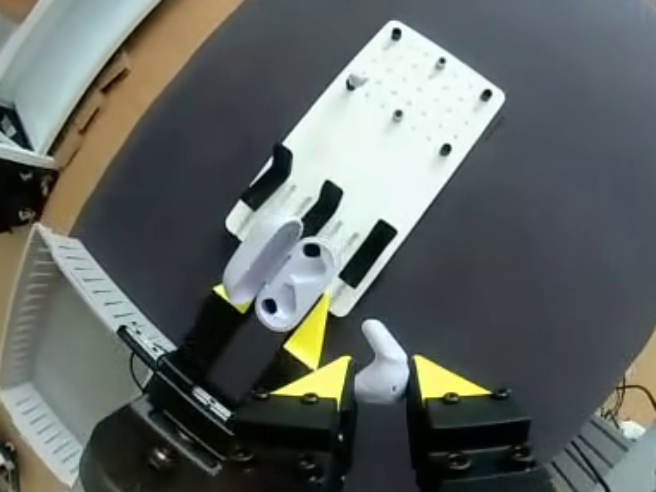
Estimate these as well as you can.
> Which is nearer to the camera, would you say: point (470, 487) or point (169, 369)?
point (470, 487)
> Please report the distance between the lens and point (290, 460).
approximately 0.073 m
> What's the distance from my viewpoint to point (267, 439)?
approximately 0.078 m
